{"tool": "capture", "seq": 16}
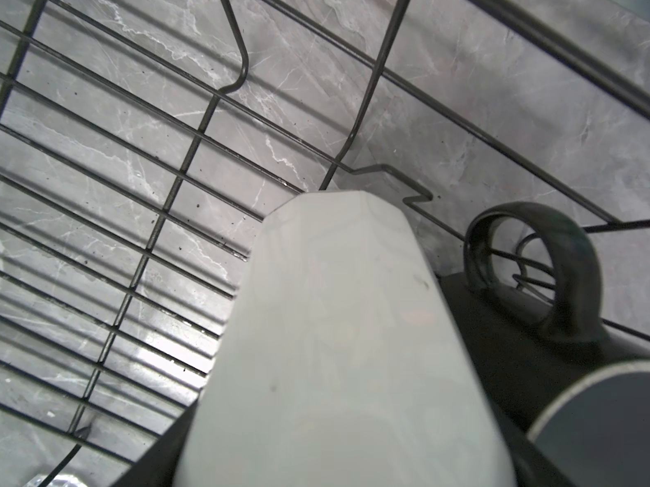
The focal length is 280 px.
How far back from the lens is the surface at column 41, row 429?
I'd estimate 0.211 metres.
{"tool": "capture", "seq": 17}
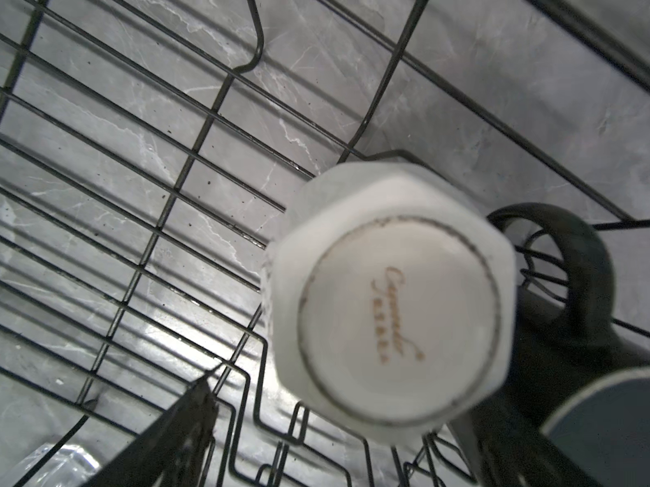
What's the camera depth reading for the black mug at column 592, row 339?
Its depth is about 0.087 metres.
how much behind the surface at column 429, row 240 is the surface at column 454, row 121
I'd say 0.127 metres.
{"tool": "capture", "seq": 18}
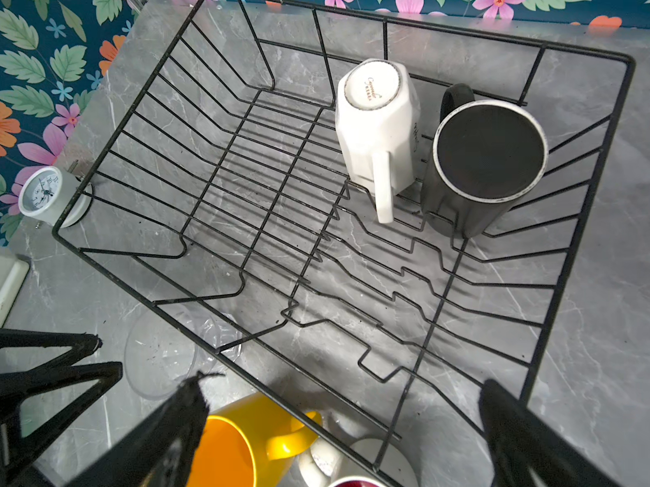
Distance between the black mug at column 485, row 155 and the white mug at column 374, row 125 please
About 0.085 metres.
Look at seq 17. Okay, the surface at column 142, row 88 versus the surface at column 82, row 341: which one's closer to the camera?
Should be the surface at column 142, row 88.
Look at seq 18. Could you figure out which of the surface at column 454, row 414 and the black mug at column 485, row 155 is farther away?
Probably the surface at column 454, row 414.
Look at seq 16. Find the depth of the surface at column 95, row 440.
0.215 metres, roughly.
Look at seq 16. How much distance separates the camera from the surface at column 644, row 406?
Approximately 0.081 metres.
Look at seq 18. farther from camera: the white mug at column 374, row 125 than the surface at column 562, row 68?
no
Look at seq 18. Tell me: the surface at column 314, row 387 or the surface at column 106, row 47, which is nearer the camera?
the surface at column 314, row 387
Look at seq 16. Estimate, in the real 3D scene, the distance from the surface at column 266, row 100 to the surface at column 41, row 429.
Around 0.269 metres.
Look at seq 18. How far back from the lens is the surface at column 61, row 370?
I'd say 0.209 metres.
